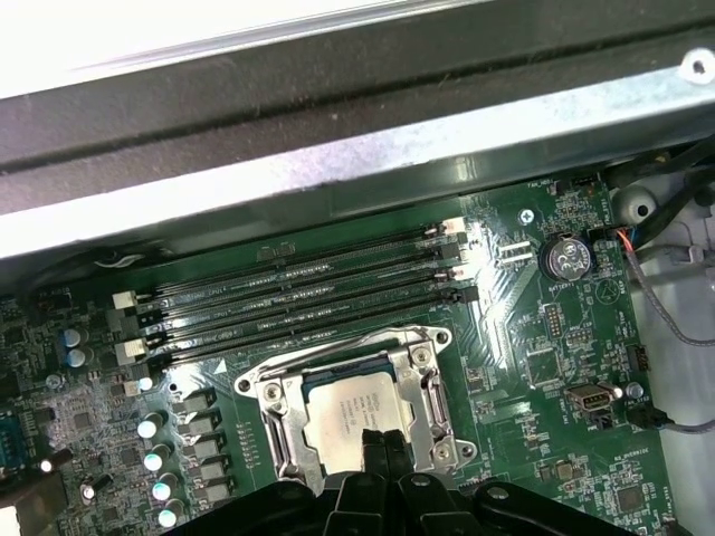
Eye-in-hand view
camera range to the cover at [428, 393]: 202 millimetres
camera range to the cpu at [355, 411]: 198 millimetres
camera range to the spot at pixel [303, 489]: 102 millimetres
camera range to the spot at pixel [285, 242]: 202 millimetres
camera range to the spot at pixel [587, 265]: 206 millimetres
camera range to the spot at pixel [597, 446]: 214 millimetres
